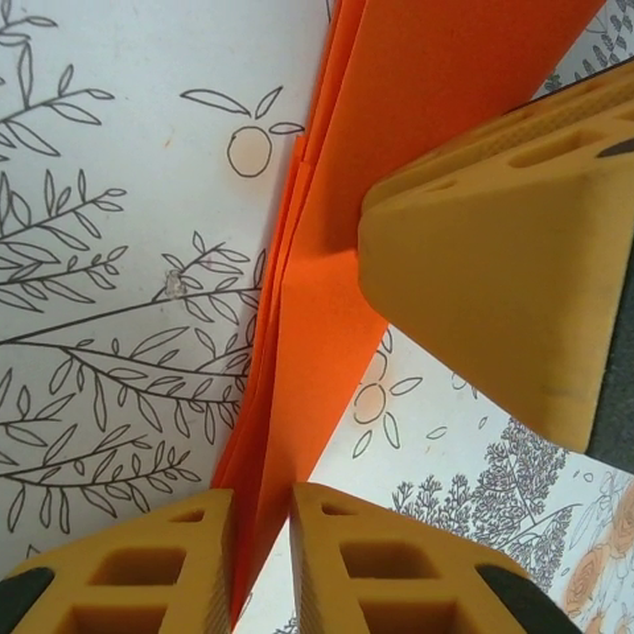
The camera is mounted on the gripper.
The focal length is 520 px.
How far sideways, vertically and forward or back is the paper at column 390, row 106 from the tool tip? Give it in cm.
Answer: Right by 2.3 cm, up by 6.6 cm, forward by 3.3 cm.
